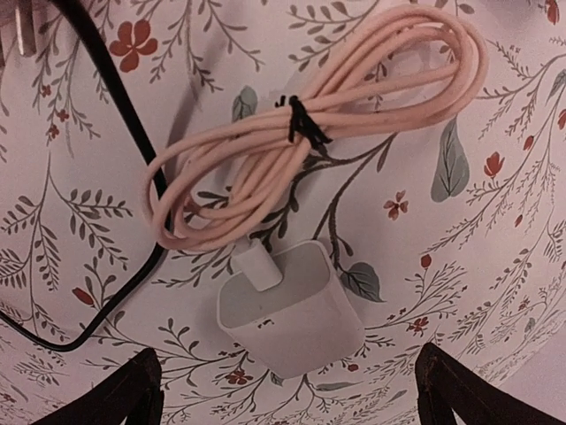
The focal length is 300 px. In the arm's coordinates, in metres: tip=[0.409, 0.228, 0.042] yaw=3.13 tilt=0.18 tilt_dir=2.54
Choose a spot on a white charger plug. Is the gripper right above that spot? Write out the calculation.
White charger plug: at (287, 310)
Going straight down, the gripper lands at: (285, 354)
Error right in the image ≈ 0.001 m
Error up in the image ≈ 0.023 m
Image right, in the arm's axes = (cos(yaw), sin(yaw)) = (cos(3.13), sin(3.13)) = (-1.000, 0.012)
Image up, in the arm's axes = (-sin(yaw), cos(yaw)) = (-0.012, -1.000)
Move = error right × image right + error up × image up = 0.001 × (-1.000, 0.012) + 0.023 × (-0.012, -1.000) = (-0.001, -0.023) m
Target = tip + move = (0.409, 0.228) + (-0.001, -0.023) = (0.408, 0.205) m
Length of the move = √((-0.001)² + (-0.023)²) = 0.023 m
Lined up (within 0.02 m)? 0.023 ≥ 0.02, so no
